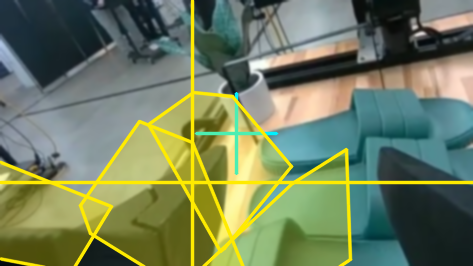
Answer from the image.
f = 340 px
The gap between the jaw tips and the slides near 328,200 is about 317 mm.
